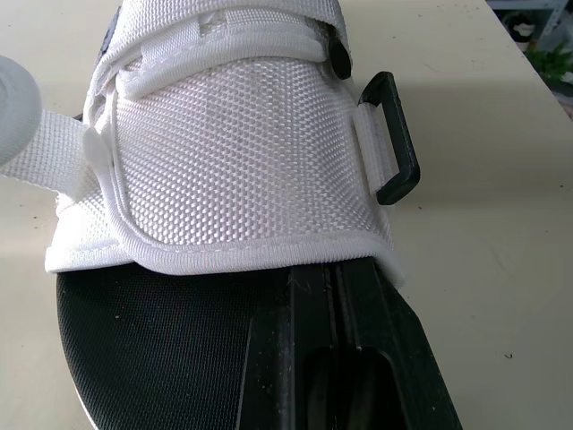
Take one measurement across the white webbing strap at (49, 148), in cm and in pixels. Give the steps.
Real size: about 1.9 cm
Edges: (37, 185), (61, 115)
Size in pixels = sqrt((61 - 37)^2 + (185 - 115)^2) = 74 px
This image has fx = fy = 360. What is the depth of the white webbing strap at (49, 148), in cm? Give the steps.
Distance = focal length * real size / size in pixels = 360 * 1.9 / 74 = 9.2 cm
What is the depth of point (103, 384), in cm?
8.5
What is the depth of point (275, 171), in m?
0.077
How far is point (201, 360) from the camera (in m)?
0.087
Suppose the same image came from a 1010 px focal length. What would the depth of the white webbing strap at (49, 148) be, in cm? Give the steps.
Distance = focal length * real size / size in pixels = 1010 * 1.9 / 74 = 25.9 cm
